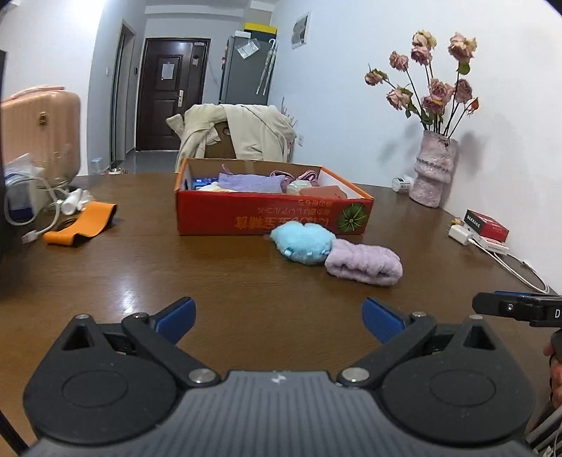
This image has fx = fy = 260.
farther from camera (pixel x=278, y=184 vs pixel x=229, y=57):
Pixel x=229, y=57
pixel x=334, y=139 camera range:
1.5 m
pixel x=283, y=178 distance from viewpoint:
0.5 m
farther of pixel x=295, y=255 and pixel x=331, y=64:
Pixel x=331, y=64
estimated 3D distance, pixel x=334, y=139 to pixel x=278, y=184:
1.1 m
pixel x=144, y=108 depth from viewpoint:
3.9 m
